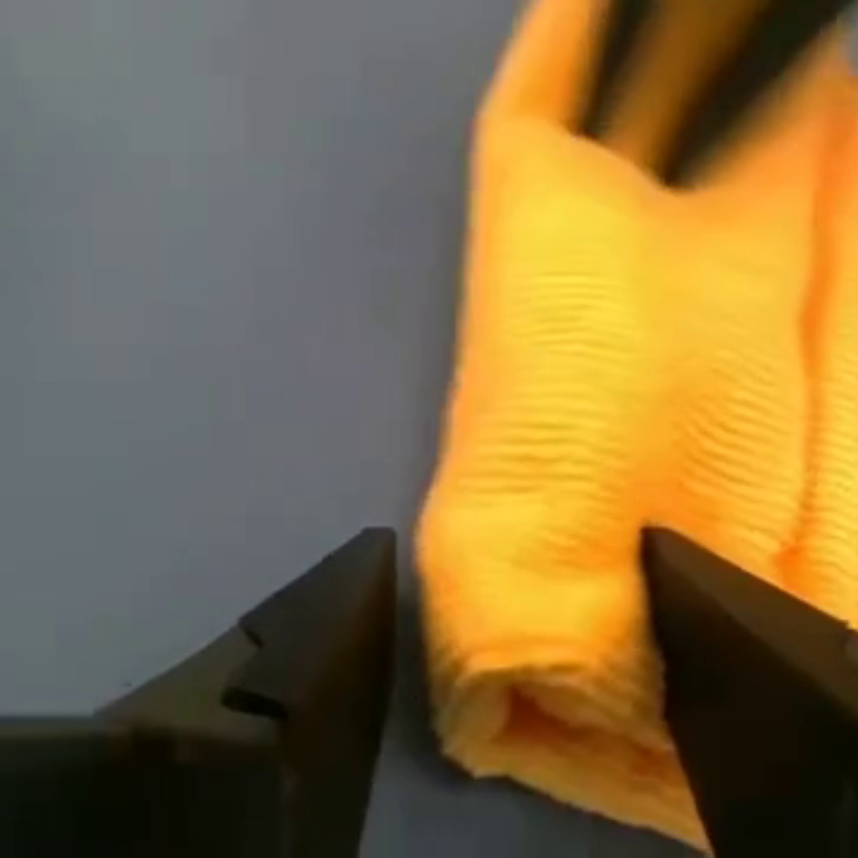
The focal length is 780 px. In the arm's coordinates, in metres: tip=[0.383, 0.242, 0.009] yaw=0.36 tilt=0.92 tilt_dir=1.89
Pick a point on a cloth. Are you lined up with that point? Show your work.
Cloth: at (835, 358)
Spot straight below the gripper: (516, 563)
Gap right in the picture ≈ 0.056 m
Gap up in the picture ≈ 0.037 m
Picture right, in the arm's axes = (cos(yaw), sin(yaw)) = (cos(0.36), sin(0.36)) = (0.936, 0.352)
Picture up, in the arm's axes = (-sin(yaw), cos(yaw)) = (-0.352, 0.936)
Move = gap right * picture right + gap up * picture up = 0.056 * (0.936, 0.352) + 0.037 * (-0.352, 0.936) = (0.039, 0.054) m
Goal = tip + move = (0.383, 0.242) + (0.039, 0.054) = (0.422, 0.296) m
Length of the move = sqrt(0.039^2 + 0.054^2) = 0.067 m
Lined up (within 0.02 m)? 0.067 >= 0.02, so no
